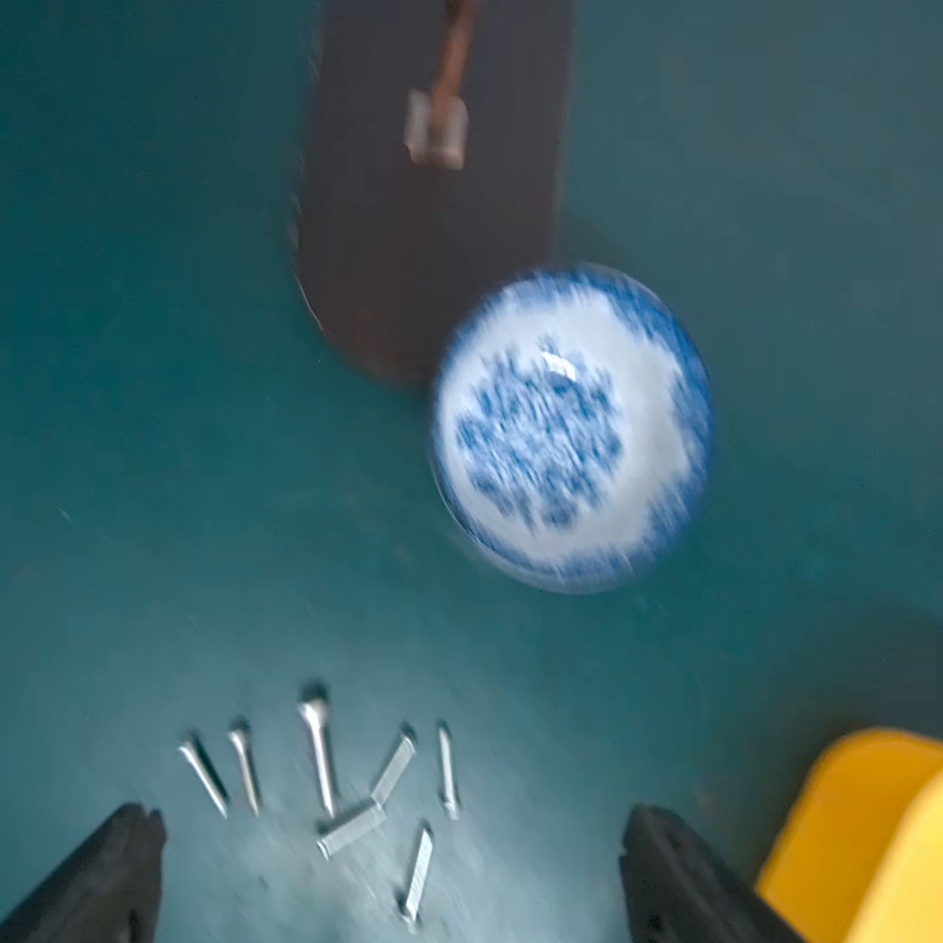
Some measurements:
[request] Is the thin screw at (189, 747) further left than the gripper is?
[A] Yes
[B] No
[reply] A
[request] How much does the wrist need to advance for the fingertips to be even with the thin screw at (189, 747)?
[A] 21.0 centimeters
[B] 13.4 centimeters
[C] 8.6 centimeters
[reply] B
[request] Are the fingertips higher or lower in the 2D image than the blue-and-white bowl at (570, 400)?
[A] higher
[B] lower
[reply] B
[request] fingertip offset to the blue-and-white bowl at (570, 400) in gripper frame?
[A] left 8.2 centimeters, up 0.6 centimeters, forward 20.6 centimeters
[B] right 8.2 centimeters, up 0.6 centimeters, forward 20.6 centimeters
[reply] B
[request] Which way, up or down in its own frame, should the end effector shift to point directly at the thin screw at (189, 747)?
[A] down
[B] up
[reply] A
